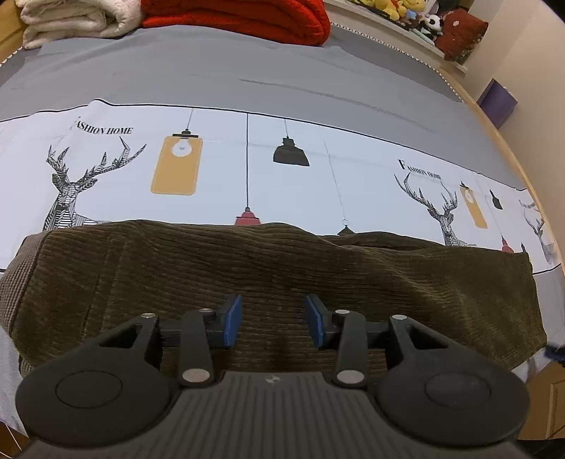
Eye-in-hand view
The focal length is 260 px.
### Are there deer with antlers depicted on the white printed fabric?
Yes, there are.

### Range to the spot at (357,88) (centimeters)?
I'd say 60.5cm.

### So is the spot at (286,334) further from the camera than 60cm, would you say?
No.

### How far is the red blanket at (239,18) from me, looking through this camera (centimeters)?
Approximately 57.7cm.

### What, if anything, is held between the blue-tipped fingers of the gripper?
Nothing is held between the gripper's fingers.

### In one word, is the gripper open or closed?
Open

